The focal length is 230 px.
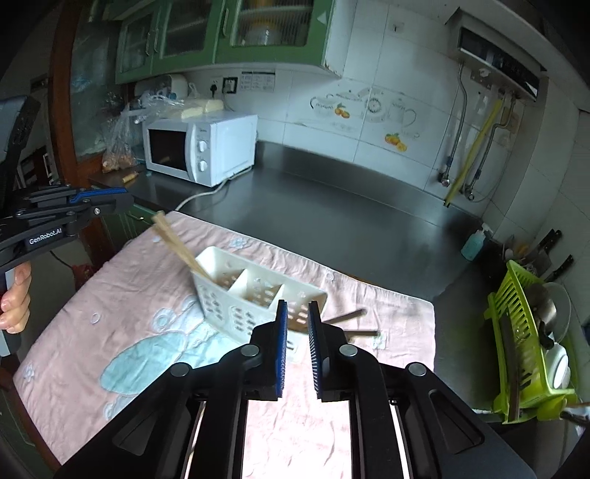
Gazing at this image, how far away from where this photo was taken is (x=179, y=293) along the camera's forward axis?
422 millimetres

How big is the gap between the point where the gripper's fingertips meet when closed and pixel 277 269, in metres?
0.391

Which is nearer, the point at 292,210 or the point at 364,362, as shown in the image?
the point at 364,362

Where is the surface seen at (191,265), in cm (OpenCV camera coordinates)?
(-13.9, 1.9, 28.8)

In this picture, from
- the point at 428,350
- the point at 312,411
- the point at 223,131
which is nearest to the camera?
the point at 312,411

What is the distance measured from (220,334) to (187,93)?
44.37 inches

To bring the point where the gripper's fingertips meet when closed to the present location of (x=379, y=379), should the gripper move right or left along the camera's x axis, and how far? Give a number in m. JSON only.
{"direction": "right", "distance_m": 0.026}

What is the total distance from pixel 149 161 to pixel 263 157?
0.545m

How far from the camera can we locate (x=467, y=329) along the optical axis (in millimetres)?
461

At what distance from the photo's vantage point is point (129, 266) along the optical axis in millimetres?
444

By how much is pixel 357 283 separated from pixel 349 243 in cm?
17.5

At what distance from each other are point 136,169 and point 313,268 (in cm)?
100.4

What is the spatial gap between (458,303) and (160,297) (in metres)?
0.777

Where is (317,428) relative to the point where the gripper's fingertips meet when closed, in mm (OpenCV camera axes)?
(35, 239, 142)

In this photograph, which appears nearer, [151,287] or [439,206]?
[151,287]

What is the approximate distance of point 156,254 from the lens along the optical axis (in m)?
0.488

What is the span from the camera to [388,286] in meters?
0.546

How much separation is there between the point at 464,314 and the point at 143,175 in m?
1.335

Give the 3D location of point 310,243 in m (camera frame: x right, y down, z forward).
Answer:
(0.045, -0.020, 0.626)

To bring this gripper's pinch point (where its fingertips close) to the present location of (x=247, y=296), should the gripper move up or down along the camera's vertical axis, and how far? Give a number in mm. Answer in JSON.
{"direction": "down", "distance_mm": 37}

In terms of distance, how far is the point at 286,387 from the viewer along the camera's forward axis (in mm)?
322

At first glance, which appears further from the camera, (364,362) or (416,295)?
(416,295)

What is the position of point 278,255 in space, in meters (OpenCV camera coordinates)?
(-0.037, 0.011, 0.555)

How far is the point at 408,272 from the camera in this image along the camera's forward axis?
0.598 metres

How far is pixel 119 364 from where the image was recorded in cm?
27.6

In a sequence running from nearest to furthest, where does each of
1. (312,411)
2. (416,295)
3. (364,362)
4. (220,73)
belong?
(364,362) < (312,411) < (416,295) < (220,73)

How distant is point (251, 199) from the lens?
76.3cm
